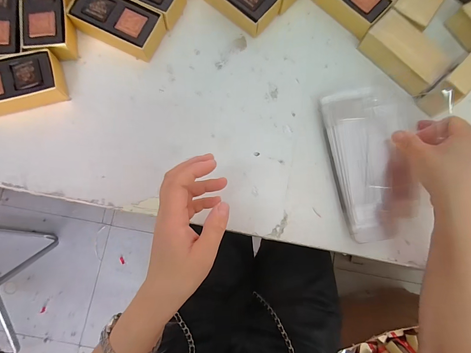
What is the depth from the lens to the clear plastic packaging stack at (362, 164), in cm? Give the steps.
Opposite edges: (358, 88), (388, 238)
Actual size across the view ≈ 20.7 cm
Size in the image = √((388 − 358)² + (238 − 88)²) = 153 px
Focal length ≈ 260 px
Distance from the camera = focal length × actual size / size in the image = 260 × 20.7 / 153 = 35.2 cm
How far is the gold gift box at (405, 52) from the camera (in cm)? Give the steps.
Opposite edges: (373, 25), (436, 81)
Actual size across the view ≈ 12.2 cm
Size in the image = √((436 − 373)² + (81 − 25)²) = 84 px
Distance from the camera = focal length × actual size / size in the image = 260 × 12.2 / 84 = 37.8 cm
